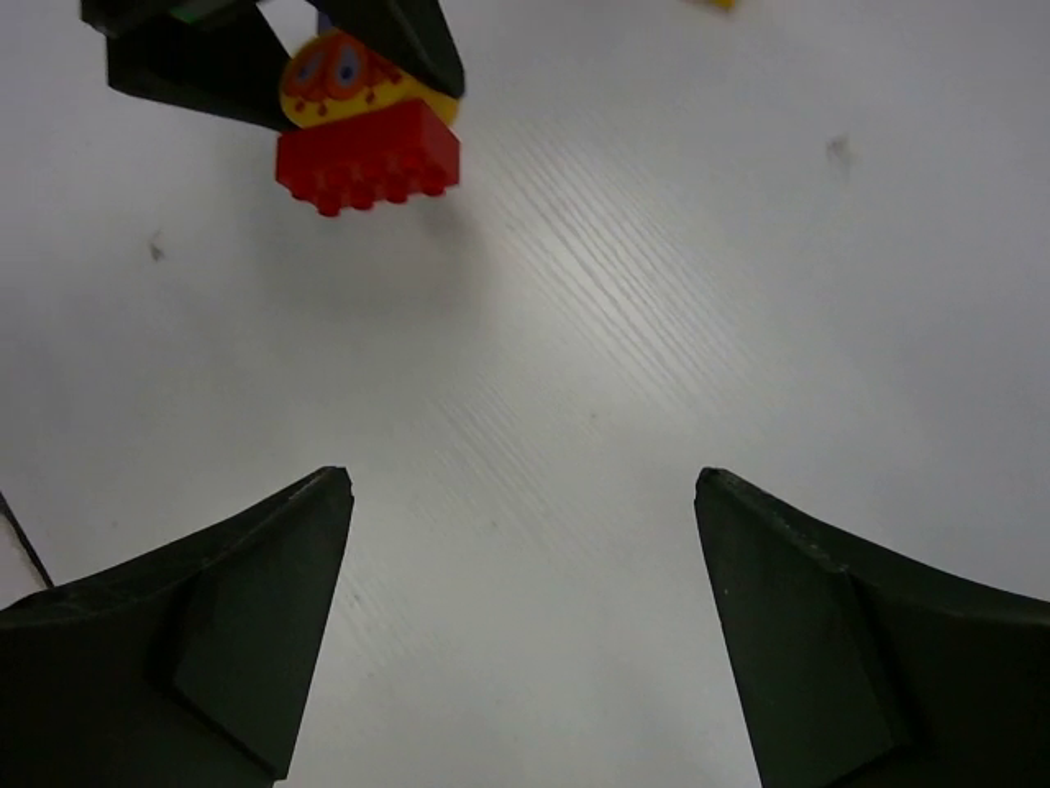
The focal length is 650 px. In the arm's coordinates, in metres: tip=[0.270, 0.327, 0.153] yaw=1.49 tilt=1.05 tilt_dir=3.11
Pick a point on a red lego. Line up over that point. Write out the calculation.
Red lego: at (388, 155)
Going straight down, the gripper lands at: (556, 501)
Gap right in the image ≈ -0.054 m
Gap up in the image ≈ 0.120 m
Image right, in the arm's axes = (cos(yaw), sin(yaw)) = (cos(1.49), sin(1.49)) = (0.081, 0.997)
Image up, in the arm's axes = (-sin(yaw), cos(yaw)) = (-0.997, 0.081)
Move = gap right × image right + gap up × image up = -0.054 × (0.081, 0.997) + 0.120 × (-0.997, 0.081) = (-0.124, -0.044) m
Target = tip + move = (0.270, 0.327) + (-0.124, -0.044) = (0.146, 0.283) m
Length of the move = √((-0.124)² + (-0.044)²) = 0.132 m
Lined up before the move (within 0.02 m)? 0.132 ≥ 0.02, so no
